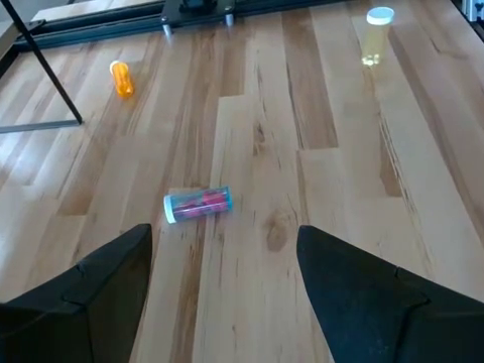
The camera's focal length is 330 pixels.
**Question:** Which direction, right or left, is a sideways-moving arm going if it passes over the orange bottle at (124, 87) before the yellowish bottle at (379, 18)?
**Answer:** right

**Question:** Shove the yellowish bottle at (379, 18) toward the orange bottle at (124, 87): does it go right or left in this picture?
**Answer:** left

